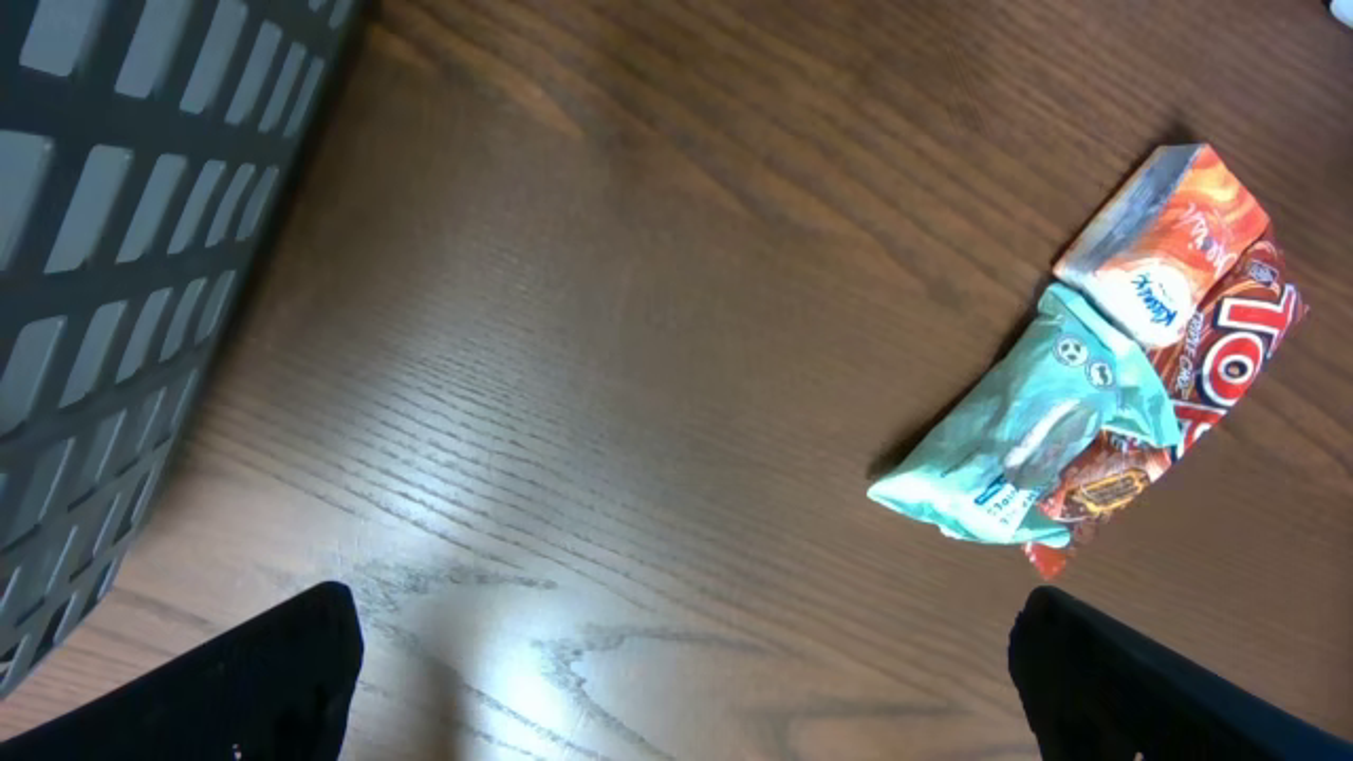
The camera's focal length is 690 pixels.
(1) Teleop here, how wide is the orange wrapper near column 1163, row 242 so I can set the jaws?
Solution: 7.3cm
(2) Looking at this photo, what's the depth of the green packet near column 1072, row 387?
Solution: 28.1cm
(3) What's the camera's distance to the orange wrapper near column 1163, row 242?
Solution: 27.9cm
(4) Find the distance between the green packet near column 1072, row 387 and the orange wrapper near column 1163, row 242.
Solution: 7.0cm
